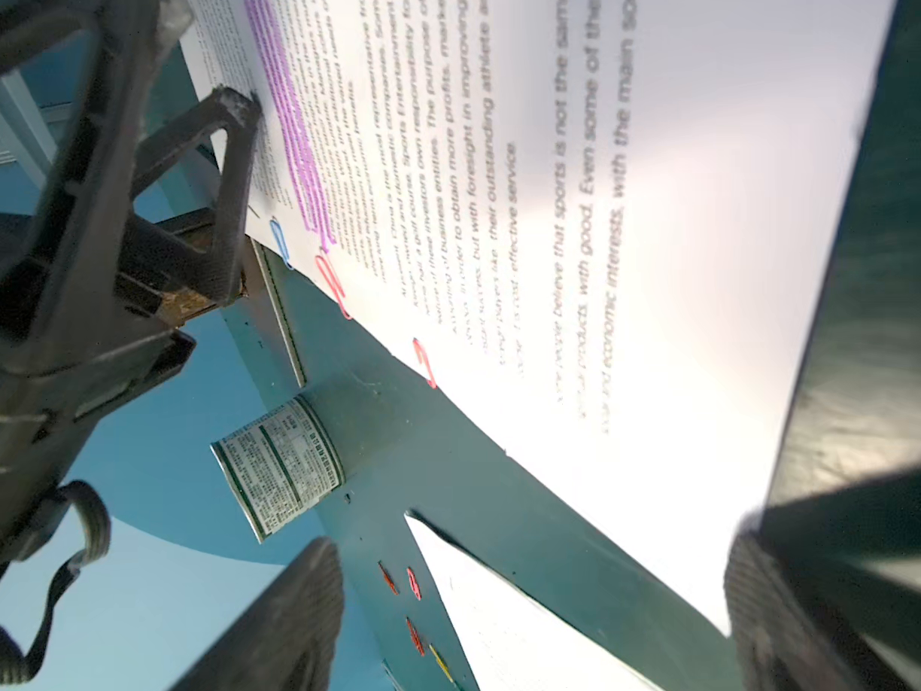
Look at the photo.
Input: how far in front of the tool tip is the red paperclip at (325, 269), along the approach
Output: 12.8 cm
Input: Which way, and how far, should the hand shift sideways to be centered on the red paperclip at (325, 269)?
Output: left 8.5 cm
